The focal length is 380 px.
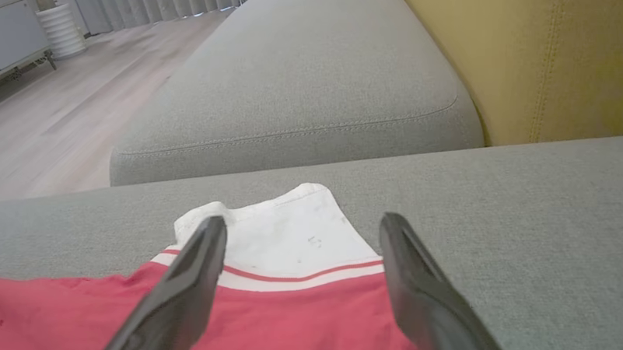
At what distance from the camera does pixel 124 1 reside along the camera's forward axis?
358.0 cm

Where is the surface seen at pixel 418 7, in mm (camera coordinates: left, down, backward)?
(-282, -440, -1040)

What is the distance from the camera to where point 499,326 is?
186mm

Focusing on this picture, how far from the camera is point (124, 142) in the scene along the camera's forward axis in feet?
1.89

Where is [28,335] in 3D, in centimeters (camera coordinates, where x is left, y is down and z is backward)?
(17.5, 9.9, -22.1)

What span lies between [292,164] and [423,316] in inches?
17.72

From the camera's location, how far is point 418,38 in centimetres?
71.1

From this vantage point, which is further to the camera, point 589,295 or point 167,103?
point 167,103

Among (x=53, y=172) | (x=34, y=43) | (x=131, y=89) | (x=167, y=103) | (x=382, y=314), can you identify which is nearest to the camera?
(x=382, y=314)

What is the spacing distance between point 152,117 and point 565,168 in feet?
1.78

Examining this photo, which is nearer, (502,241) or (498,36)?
(502,241)

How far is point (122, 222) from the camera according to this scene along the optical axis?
331 millimetres

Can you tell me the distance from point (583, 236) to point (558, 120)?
25.1cm

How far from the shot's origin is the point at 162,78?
207.5 cm

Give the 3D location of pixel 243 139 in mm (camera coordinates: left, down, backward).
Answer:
(94, -48, -530)

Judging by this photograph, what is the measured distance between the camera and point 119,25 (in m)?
3.69

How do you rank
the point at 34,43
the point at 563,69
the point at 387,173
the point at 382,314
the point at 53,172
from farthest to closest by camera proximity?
1. the point at 34,43
2. the point at 53,172
3. the point at 563,69
4. the point at 387,173
5. the point at 382,314

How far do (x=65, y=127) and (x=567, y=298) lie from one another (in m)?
1.99

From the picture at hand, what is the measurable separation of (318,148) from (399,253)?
1.403 ft

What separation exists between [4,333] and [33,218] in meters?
0.18

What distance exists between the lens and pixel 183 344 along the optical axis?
74mm

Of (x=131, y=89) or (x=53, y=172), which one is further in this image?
(x=131, y=89)

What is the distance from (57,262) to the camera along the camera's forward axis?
0.29m
